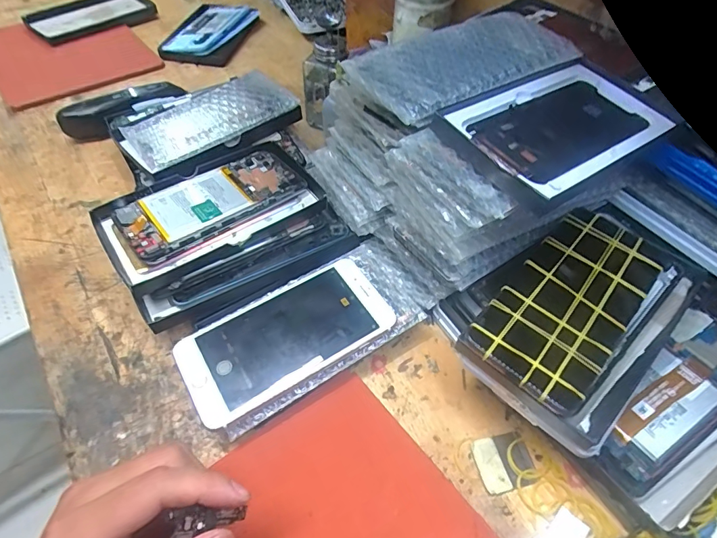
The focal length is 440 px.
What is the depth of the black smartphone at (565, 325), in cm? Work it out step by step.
Edge pixels: (624, 229), (513, 381)
Physical span parallel to the image plane ≈ 12.8 cm
Apparent span = √((624 − 513)² + (381 − 229)²) = 188 px
Depth = focal length × physical span ÷ apparent span = 440 × 12.8 ÷ 188 = 30.0 cm
